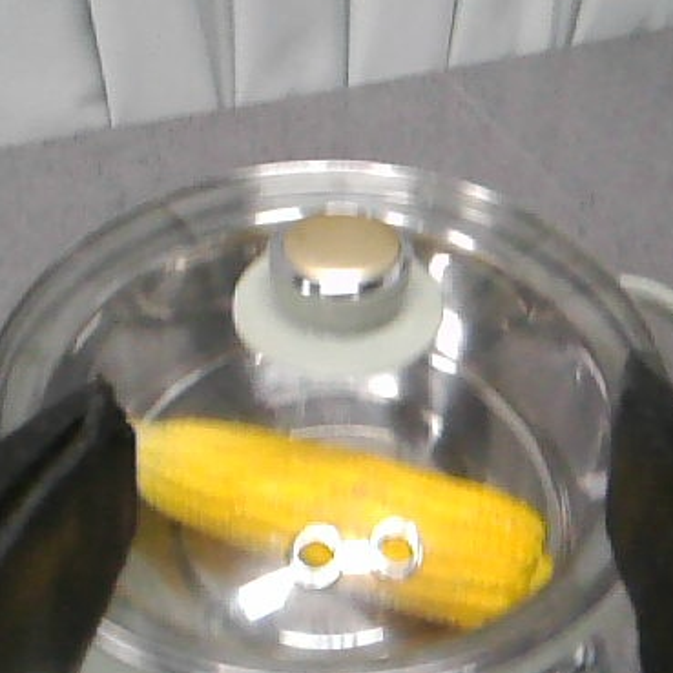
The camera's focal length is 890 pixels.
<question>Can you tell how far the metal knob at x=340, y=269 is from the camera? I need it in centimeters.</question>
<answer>Its depth is about 27.2 cm.</answer>
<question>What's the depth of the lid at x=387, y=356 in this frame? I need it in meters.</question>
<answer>Estimated at 0.281 m.</answer>
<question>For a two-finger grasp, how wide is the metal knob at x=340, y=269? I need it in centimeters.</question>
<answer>4.2 cm wide.</answer>
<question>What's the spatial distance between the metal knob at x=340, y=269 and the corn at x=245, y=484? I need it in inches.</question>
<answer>2.7 in or so.</answer>
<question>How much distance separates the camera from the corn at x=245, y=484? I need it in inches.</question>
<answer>10.4 in, roughly.</answer>
